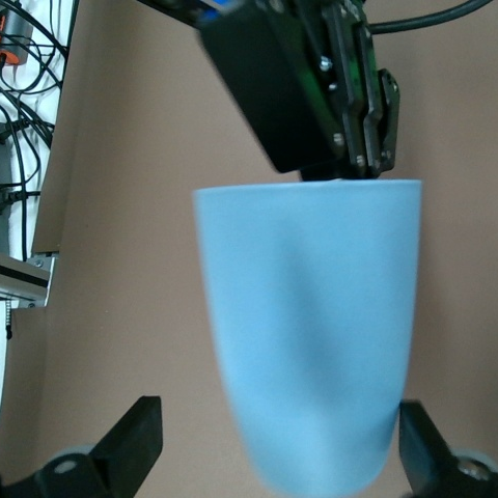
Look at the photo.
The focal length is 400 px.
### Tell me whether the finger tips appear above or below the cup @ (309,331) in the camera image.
Below.

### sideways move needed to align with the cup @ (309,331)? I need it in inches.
0.4 inches to the right.

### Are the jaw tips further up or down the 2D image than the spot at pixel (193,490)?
Up.

